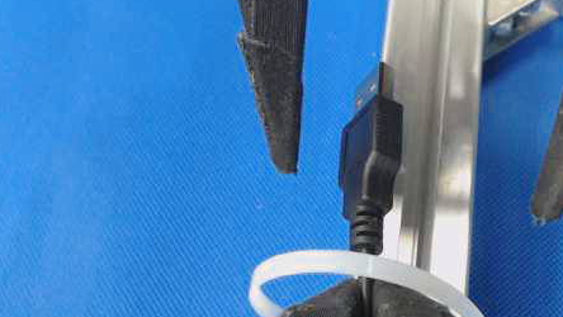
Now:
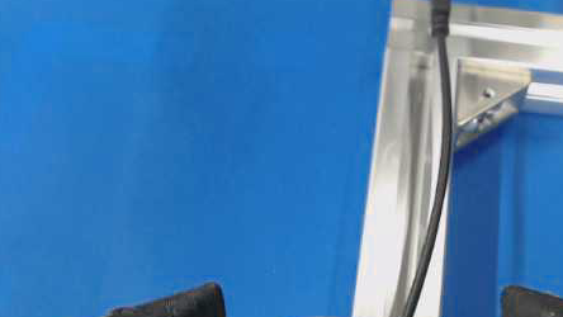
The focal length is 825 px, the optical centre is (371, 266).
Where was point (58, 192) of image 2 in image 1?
out of view
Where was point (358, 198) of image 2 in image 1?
hidden
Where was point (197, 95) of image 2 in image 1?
out of view
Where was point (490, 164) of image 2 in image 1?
[524, 79]
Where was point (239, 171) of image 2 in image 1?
[219, 87]
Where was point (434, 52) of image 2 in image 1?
out of view
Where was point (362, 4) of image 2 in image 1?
out of view
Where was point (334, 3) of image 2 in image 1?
out of view
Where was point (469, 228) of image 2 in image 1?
[501, 156]
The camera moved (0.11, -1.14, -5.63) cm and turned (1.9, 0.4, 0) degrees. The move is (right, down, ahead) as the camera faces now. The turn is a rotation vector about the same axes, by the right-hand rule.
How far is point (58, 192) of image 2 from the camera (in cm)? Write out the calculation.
Match in image 1: out of view, so can't triangulate
Estimated depth ≈ 31.2 cm
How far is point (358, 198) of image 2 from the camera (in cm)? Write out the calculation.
Match in image 1: hidden, so can't triangulate
Estimated depth ≈ 31.9 cm
